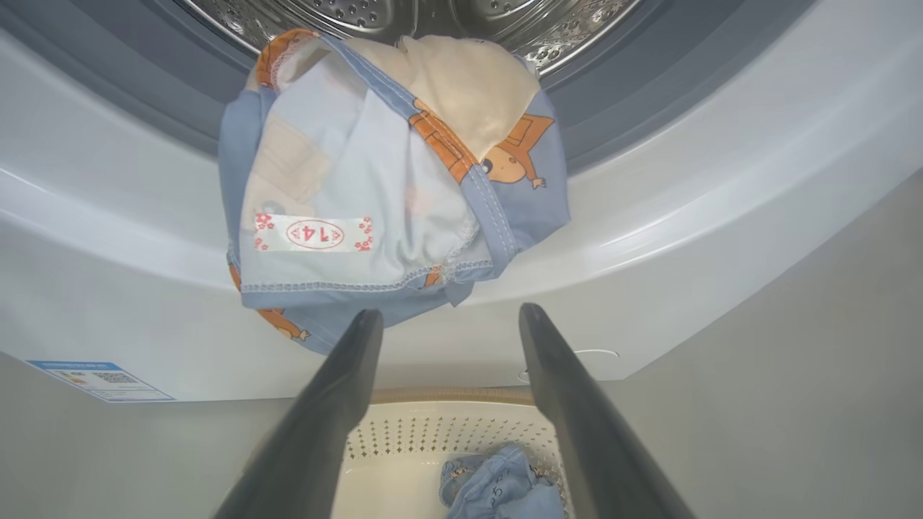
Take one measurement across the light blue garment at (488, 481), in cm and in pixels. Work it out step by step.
Actual size ≈ 10.9 cm
Endpoints: (440, 481), (550, 481)
Size in pixels = 550 − 440 = 110 px
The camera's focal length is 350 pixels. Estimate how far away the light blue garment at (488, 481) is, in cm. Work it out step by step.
Depth = focal length × actual size / size in pixels = 350 × 10.9 / 110 = 34.7 cm
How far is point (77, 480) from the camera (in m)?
0.33
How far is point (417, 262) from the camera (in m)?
0.16
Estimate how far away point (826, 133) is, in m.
0.17
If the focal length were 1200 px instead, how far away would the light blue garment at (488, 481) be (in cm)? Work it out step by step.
Depth = focal length × actual size / size in pixels = 1200 × 10.9 / 110 = 118.9 cm
